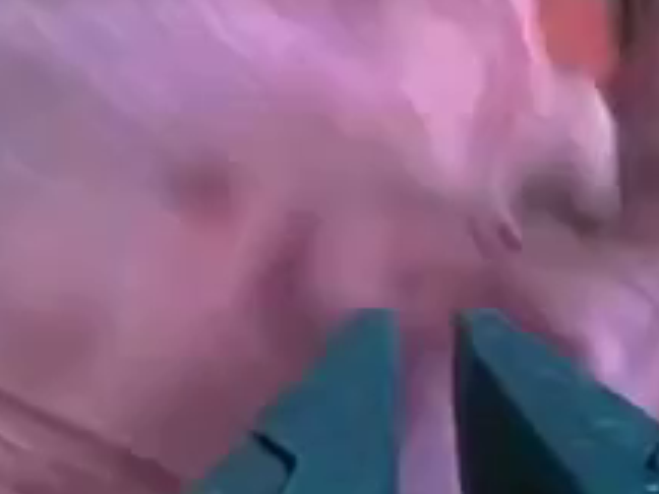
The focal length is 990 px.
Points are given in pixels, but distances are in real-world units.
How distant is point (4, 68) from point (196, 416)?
0.173ft

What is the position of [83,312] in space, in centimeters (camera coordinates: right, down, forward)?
(-3.2, 0.8, 13.2)

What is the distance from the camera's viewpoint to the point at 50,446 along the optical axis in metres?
0.132

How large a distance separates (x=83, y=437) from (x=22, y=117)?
0.043 meters

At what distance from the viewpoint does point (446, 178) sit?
135mm

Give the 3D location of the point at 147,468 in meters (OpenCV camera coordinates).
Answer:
(-0.024, 0.029, 0.132)

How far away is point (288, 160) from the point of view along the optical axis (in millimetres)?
132

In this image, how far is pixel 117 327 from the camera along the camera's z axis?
13.2 centimetres

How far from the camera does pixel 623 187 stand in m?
0.139

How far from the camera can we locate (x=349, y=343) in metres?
0.094

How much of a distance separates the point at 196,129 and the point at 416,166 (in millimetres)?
30

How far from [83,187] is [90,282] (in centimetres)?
1.3

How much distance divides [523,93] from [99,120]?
5.8cm

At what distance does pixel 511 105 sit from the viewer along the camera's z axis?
5.40 inches

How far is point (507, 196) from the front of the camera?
136 millimetres

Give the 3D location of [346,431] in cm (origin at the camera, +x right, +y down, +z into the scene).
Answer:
(0.1, 1.4, 7.6)

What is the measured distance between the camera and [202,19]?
132 millimetres
